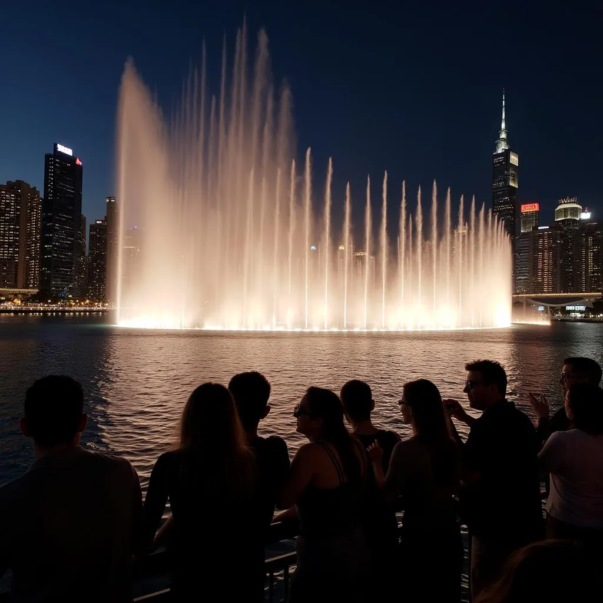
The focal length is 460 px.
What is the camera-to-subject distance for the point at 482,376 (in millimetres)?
3713

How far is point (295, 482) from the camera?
2607 mm

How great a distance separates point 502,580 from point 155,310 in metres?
59.9

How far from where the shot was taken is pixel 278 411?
13617mm

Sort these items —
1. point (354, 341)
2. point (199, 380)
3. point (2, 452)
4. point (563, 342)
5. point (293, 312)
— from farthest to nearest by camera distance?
point (293, 312) > point (563, 342) > point (354, 341) > point (199, 380) > point (2, 452)

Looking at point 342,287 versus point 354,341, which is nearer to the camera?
point 354,341

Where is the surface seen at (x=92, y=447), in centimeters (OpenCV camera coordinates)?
(-470, 328, 1028)

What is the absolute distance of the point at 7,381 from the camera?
18922 millimetres

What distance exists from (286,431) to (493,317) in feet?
219

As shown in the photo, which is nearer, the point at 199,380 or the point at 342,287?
the point at 199,380

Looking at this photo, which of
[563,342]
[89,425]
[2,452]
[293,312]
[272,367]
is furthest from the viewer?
[293,312]

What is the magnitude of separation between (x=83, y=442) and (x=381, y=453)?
9.65 meters

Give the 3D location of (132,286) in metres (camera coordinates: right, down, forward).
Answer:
(-22.83, -2.02, 61.56)

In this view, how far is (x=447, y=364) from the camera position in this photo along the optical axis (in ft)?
78.2

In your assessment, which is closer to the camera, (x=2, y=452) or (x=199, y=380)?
(x=2, y=452)

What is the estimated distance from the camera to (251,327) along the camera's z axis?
5375 centimetres

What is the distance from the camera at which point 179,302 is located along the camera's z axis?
56.8 metres

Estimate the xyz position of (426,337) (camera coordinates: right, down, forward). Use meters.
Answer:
(12.09, 3.46, 44.31)

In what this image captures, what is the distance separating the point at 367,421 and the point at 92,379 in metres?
18.2

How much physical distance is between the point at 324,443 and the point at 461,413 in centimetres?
195

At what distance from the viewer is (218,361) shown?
23656 millimetres

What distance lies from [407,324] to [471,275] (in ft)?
39.5

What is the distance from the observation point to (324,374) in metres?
20.2
